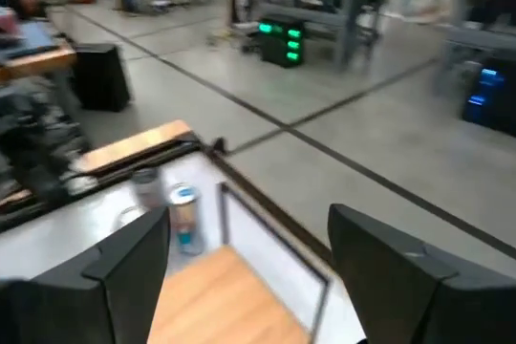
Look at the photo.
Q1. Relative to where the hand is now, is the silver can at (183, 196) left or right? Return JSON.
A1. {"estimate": "left"}

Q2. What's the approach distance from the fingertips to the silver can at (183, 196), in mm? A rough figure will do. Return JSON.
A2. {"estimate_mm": 362}

